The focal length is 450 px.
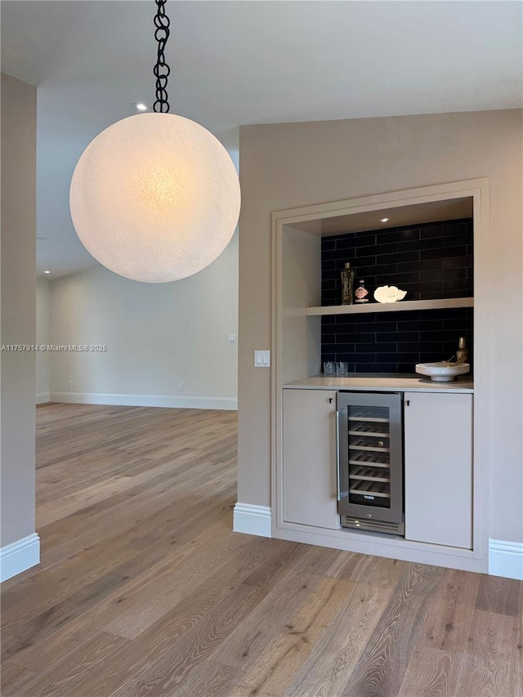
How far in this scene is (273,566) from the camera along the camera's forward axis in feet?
8.30

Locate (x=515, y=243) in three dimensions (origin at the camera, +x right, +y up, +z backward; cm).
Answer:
(133, 55, -237)

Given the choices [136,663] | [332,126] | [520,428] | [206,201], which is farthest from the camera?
[332,126]

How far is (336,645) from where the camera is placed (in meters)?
1.86

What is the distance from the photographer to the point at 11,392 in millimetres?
2455

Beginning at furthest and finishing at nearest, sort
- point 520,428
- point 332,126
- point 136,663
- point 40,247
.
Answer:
point 40,247, point 332,126, point 520,428, point 136,663

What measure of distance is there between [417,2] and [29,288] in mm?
2283

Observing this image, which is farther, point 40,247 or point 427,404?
point 40,247

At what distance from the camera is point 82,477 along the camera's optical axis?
14.1 ft

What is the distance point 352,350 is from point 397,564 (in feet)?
4.84

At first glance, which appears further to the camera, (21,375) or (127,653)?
(21,375)

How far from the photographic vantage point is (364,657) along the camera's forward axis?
1.78 metres

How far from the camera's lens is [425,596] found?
2.21 m

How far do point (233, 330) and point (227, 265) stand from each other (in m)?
1.19

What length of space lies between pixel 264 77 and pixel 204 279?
6160 mm

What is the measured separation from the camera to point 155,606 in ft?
7.02

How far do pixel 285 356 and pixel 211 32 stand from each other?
178 centimetres

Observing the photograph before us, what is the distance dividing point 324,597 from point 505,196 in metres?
2.25

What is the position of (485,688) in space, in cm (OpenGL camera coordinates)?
(79, -121, -161)

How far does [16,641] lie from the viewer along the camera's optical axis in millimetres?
1884

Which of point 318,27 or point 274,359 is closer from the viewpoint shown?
point 318,27

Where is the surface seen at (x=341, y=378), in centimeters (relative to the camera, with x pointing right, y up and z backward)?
(55, -21, -311)

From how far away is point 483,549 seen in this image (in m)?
2.42
